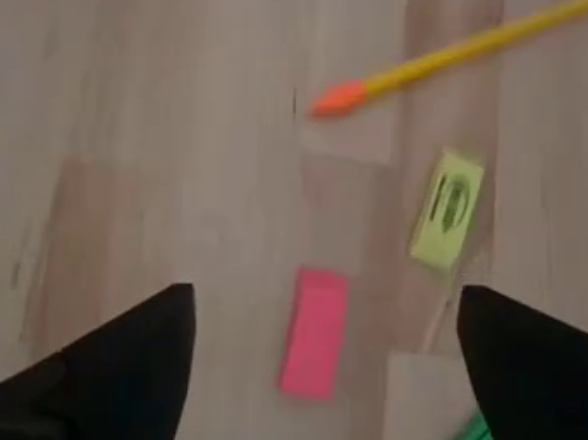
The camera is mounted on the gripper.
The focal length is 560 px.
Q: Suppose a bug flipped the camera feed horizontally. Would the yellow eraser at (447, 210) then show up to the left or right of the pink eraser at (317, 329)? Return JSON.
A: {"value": "left"}
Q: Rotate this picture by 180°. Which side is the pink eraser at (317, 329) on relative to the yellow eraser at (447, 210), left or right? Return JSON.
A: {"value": "right"}
